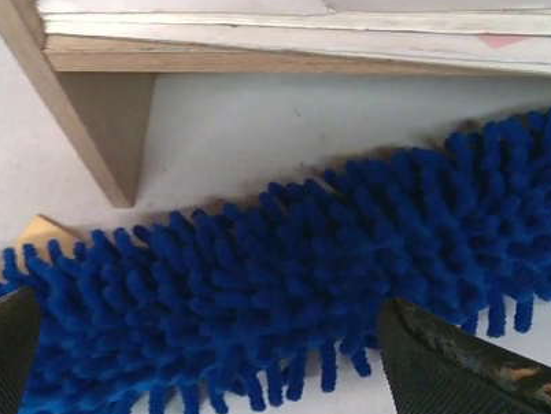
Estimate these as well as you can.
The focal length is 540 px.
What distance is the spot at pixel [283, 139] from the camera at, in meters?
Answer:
around 0.307 meters
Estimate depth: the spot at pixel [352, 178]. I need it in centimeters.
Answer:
around 25.3 centimeters
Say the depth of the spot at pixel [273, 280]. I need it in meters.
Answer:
around 0.229 meters
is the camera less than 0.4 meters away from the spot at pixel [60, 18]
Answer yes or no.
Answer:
yes
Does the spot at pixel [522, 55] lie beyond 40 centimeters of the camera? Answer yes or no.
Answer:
no
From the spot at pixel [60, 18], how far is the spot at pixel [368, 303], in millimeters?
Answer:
around 158 millimeters
